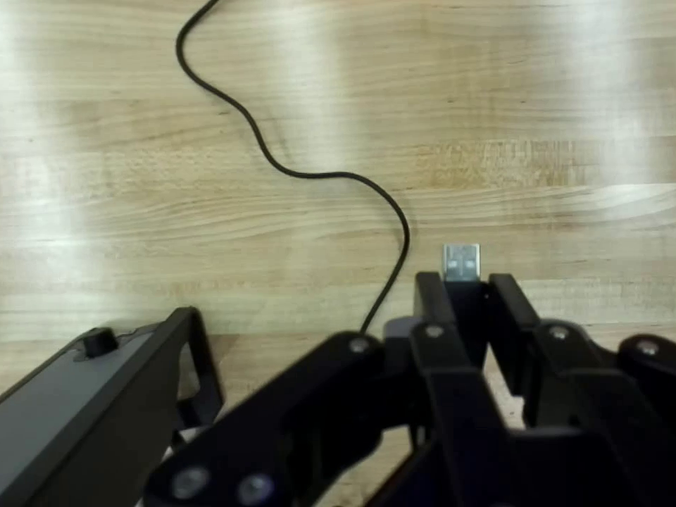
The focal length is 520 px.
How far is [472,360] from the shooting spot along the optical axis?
16.2 centimetres

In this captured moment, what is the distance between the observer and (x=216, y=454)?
8.7 centimetres

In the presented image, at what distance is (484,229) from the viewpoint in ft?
0.942

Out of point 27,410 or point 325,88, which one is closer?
point 27,410

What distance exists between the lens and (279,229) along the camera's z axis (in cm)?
29.4

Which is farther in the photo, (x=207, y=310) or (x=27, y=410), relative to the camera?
(x=207, y=310)

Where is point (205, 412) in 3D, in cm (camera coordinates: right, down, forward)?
(-7.3, 8.9, 29.4)

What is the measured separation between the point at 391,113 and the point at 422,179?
40 millimetres

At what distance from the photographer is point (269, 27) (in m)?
0.283

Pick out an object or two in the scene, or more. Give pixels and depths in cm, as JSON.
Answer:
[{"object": "usb", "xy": [462, 261], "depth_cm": 16.9}]

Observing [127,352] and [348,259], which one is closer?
[127,352]

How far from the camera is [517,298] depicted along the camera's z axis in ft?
0.478

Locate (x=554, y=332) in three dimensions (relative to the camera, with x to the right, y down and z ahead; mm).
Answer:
(53, 20, 124)

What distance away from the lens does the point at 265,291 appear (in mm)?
299

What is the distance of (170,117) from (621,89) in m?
0.249

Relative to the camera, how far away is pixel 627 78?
0.897 ft

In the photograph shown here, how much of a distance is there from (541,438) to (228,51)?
0.260 meters

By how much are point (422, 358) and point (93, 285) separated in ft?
0.808
